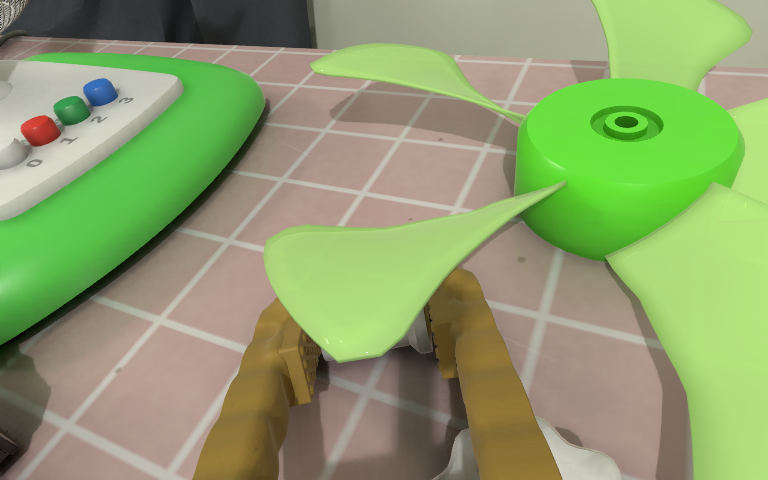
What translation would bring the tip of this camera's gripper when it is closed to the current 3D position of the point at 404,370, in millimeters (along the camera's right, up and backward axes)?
(11, -19, 2)

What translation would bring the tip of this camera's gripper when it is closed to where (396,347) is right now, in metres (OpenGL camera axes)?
(0.008, -0.011, 0.002)

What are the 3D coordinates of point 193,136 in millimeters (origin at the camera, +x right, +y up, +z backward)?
(-97, 53, -251)

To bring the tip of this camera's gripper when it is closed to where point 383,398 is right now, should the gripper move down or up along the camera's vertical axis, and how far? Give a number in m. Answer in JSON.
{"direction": "down", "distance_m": 0.027}

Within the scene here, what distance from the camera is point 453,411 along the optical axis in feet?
0.513

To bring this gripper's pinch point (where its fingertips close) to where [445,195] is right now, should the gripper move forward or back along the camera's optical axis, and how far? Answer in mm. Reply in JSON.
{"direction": "forward", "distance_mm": 61}

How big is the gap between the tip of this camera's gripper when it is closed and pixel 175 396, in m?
0.077

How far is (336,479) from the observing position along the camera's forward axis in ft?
0.482

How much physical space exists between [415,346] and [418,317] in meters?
0.010

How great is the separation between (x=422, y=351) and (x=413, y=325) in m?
0.010

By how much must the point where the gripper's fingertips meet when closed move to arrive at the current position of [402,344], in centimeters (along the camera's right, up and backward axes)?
(1.0, -1.0, 0.4)

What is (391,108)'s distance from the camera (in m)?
0.298

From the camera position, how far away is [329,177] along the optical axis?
25.7 centimetres

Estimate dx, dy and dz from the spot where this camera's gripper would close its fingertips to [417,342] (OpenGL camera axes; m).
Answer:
(0.015, -0.008, 0.009)

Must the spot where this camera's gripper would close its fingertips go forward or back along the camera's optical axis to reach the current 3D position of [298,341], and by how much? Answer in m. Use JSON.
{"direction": "back", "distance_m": 0.033}

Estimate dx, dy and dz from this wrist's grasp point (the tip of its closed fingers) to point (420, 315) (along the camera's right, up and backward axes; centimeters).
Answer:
(1.6, 0.1, 0.8)

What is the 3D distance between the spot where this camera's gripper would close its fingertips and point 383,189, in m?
0.087

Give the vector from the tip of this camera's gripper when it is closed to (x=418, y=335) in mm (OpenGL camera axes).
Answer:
(15, -6, 10)

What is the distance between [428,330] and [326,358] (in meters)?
0.037

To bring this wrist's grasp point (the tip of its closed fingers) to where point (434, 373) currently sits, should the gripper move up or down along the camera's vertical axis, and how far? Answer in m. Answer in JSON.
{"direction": "down", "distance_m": 0.020}
